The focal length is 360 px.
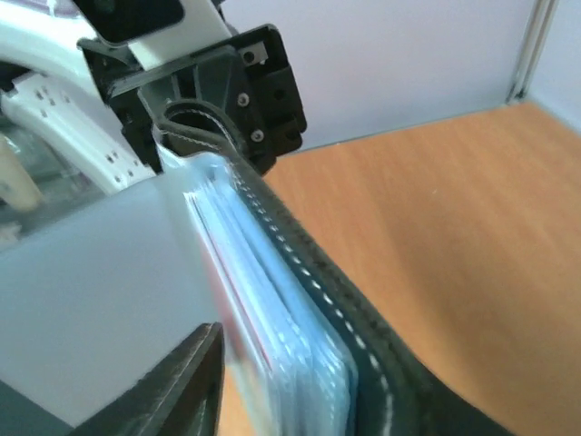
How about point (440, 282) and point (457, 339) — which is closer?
point (457, 339)

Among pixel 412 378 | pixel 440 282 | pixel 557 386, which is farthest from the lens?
pixel 440 282

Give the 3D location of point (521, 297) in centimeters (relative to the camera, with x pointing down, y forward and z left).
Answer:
(10.6, 45.9, -30.3)

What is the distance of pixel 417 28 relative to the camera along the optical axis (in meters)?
0.692

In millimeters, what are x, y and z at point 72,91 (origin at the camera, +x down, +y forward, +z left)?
(-154, 439, 268)

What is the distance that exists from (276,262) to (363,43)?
2.400 feet

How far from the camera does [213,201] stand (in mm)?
82

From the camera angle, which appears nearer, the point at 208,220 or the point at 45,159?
the point at 208,220

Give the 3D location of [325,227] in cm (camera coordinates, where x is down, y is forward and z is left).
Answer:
(2.0, 59.7, -6.2)

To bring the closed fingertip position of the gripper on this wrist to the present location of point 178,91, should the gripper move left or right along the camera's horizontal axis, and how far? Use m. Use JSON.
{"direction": "left", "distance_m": 0.053}

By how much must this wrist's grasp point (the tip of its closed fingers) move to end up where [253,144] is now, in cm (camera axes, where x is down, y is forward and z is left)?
(-7.2, 9.7, 1.9)

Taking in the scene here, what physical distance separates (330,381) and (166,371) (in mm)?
31

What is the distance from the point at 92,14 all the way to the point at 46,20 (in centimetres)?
22.8

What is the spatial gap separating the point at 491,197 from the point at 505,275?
0.156 metres

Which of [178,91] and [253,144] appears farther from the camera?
[253,144]

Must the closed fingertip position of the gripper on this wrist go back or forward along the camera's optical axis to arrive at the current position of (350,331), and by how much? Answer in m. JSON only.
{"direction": "back", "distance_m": 0.034}

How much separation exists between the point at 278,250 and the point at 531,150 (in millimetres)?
749

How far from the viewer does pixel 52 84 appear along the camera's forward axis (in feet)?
1.385

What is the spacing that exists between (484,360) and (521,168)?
1.230 feet

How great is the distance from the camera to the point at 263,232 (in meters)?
0.073

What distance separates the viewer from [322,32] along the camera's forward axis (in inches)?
26.28

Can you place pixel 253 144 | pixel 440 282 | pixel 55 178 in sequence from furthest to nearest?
pixel 55 178 → pixel 440 282 → pixel 253 144

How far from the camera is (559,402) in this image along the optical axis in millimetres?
372

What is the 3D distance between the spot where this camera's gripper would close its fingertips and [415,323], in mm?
410

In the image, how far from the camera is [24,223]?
0.713m

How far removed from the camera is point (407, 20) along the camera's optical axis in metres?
0.678

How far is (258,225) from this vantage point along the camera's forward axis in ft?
0.242
